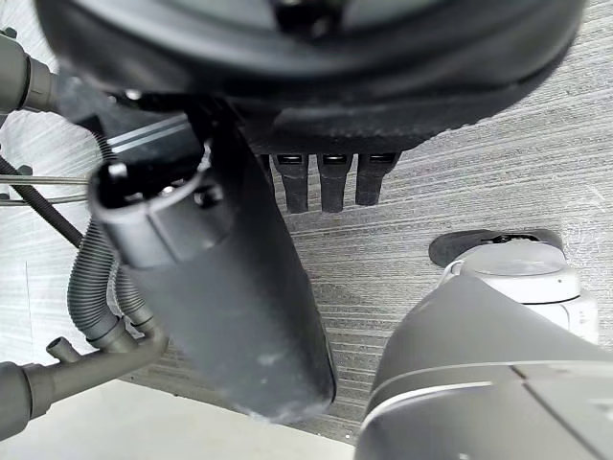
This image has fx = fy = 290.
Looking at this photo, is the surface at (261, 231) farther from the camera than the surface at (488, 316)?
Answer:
No
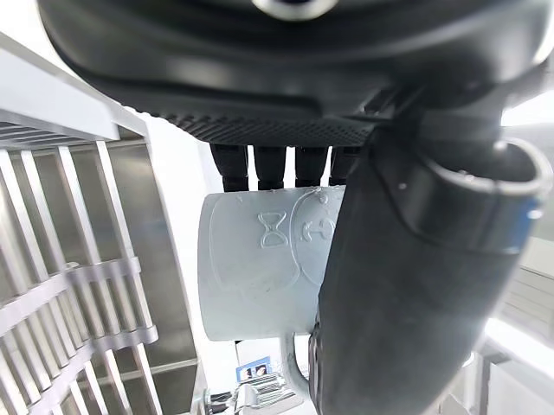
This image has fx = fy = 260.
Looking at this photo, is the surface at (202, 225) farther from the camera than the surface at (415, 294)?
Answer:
Yes
